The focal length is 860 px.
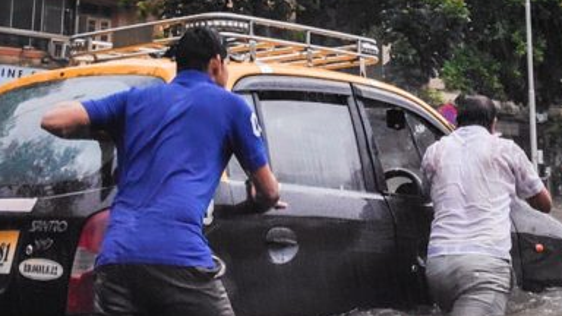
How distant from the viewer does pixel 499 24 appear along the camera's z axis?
2221 cm

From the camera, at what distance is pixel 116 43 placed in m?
5.06

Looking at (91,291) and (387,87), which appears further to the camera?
(387,87)

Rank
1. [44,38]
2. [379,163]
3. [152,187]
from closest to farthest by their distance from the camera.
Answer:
1. [152,187]
2. [379,163]
3. [44,38]

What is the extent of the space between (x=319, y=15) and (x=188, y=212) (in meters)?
16.9

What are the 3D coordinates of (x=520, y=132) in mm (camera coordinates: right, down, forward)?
(9737, -1034, 34380)

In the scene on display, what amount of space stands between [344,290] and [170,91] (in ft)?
4.66

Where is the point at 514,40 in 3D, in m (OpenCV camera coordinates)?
(6.13, -3.08, 22.04)

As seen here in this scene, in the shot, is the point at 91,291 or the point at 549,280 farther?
the point at 549,280

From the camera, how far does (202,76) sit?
3314 millimetres

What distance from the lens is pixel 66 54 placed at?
5183mm

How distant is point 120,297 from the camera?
3.12 m

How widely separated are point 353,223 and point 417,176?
79 centimetres

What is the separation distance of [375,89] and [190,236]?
196 centimetres

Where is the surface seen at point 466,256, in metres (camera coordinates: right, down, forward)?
(0.96, 0.51, 4.42)

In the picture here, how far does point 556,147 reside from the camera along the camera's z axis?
99.1 ft

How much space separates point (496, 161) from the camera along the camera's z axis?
180 inches

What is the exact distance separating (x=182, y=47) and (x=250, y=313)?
1.15m

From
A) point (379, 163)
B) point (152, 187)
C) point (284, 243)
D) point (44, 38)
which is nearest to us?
point (152, 187)

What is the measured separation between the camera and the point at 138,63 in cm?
384

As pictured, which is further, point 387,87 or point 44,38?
point 44,38

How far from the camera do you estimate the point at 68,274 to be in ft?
10.8

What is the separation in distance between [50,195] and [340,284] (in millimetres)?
1417
